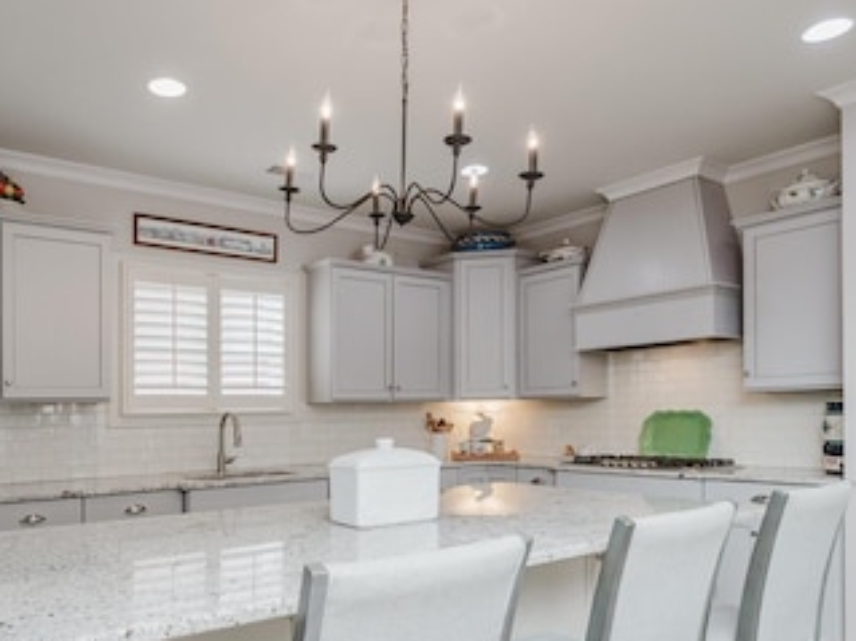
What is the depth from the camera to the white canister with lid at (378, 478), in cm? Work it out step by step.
Edges: (327, 483), (441, 483)
Actual span across the view ≈ 31.0 cm
Span in pixels = 441 − 327 = 114 px
Focal length ≈ 760 px
Depth = focal length × actual span / span in pixels = 760 × 31.0 / 114 = 206.7 cm
